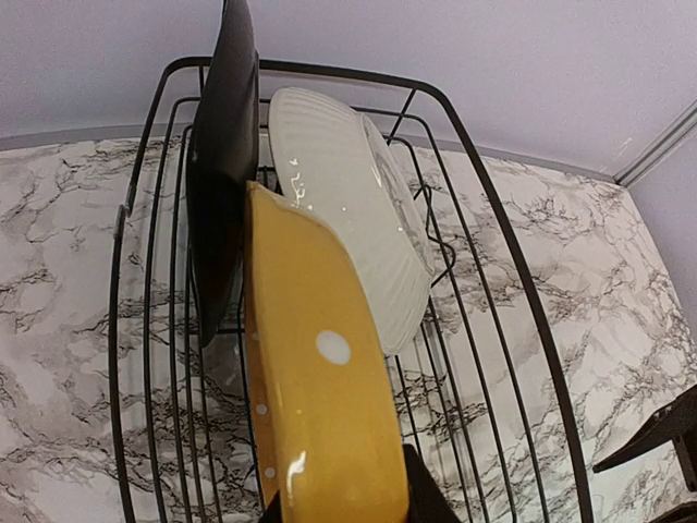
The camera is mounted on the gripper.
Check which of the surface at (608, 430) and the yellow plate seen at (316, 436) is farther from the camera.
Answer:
surface at (608, 430)
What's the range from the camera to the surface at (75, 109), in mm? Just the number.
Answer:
304
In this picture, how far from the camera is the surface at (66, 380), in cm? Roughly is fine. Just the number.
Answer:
21
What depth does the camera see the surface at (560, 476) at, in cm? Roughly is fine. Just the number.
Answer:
29
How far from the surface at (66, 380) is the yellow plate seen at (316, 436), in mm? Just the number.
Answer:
270
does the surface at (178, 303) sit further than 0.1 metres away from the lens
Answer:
Yes
